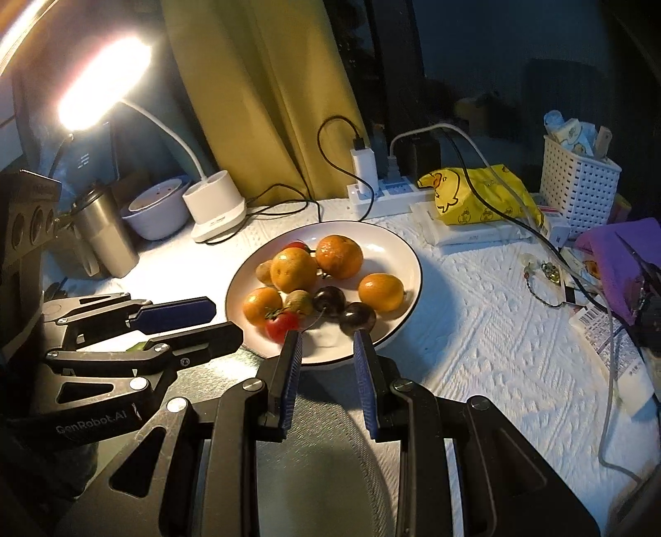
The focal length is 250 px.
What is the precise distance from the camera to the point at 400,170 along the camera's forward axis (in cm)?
34.8

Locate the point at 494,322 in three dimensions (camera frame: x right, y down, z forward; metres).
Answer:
(0.140, 0.044, 0.178)

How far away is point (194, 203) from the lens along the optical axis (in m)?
0.377

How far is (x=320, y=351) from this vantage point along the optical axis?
189 millimetres

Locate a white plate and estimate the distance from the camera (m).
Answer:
(403, 248), 0.233 m

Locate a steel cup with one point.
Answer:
(105, 231)

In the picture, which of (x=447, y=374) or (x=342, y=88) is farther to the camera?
(x=342, y=88)

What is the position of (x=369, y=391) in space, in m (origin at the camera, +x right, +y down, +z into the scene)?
(0.014, 0.041, 0.078)

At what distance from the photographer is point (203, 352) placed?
0.111 metres

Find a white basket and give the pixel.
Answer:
(578, 190)

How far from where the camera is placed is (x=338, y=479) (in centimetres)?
11.7

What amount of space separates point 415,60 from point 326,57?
0.491 feet

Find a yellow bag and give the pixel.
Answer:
[465,205]

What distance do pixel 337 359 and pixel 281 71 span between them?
34.8 centimetres

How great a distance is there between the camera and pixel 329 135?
323 millimetres

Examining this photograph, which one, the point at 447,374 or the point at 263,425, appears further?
the point at 447,374

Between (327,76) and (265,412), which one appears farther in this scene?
(327,76)

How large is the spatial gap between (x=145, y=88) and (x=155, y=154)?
19.3cm

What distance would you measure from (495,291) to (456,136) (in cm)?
29.8

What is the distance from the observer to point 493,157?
1.284ft

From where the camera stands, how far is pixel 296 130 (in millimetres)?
330
